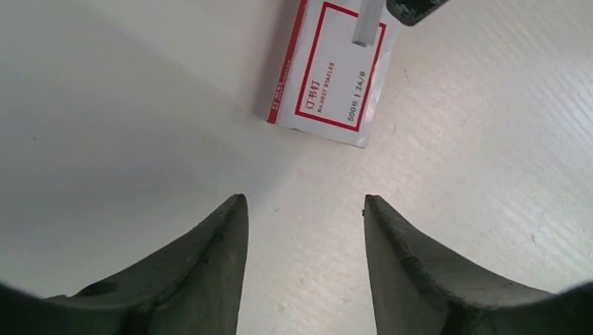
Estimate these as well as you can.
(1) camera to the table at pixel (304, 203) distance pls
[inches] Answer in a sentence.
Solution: The estimated depth of the table at pixel (304, 203) from the camera is 7 inches.
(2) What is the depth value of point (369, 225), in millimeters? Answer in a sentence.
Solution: Point (369, 225) is at a depth of 130 millimeters.
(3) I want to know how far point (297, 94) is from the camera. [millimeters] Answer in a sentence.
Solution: From where the picture was taken, point (297, 94) is about 162 millimeters away.
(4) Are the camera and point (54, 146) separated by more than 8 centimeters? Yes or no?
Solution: Yes.
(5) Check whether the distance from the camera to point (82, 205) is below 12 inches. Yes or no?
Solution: Yes.
